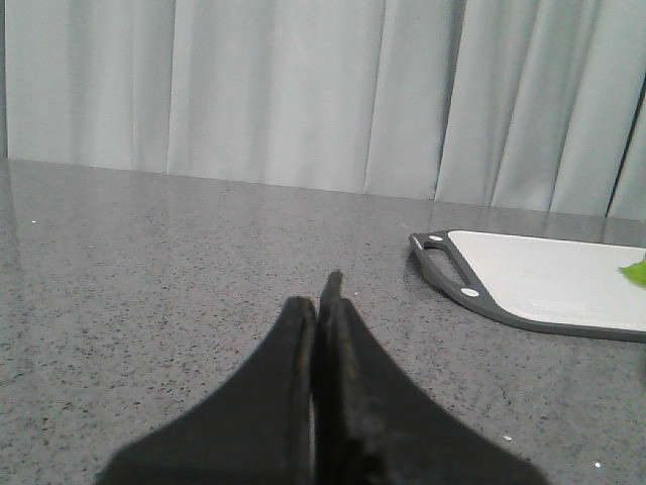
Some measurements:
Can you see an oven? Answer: nope
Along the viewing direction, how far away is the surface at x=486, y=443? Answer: It's about 6.5 centimetres away.
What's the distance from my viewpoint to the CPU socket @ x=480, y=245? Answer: I don't see the CPU socket anywhere in the frame.
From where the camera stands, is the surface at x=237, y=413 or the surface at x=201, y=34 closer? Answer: The surface at x=237, y=413 is closer.
